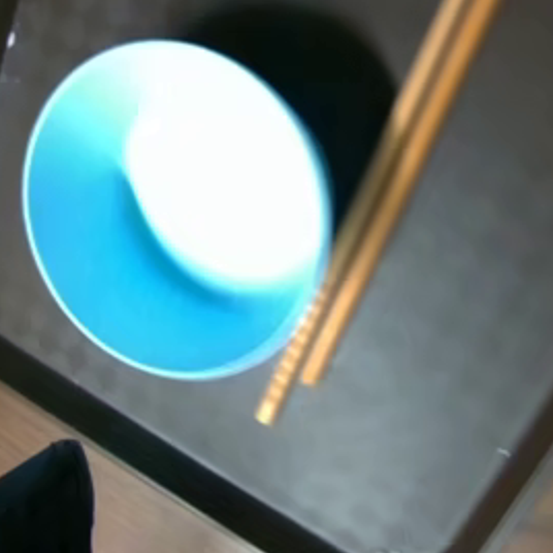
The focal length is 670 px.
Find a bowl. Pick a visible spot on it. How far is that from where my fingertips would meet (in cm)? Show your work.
Where the fingertips would meet: at (328, 498), depth ≈ 9.5 cm
Bowl: at (192, 310), depth ≈ 28.0 cm
Ahead = object depth − fingertip depth = 28.0 − 9.5 = 18.5 cm
Right of the fingertips ≈ -5.7 cm
Down from the fingertips ≈ -1.1 cm
Total distance = √(ahead² + right² + down²) = √(18.5² + (-5.7)² + (-1.1)²) = 19.4 cm
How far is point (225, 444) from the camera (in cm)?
30.7
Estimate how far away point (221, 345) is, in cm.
26.3
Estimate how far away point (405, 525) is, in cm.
28.8
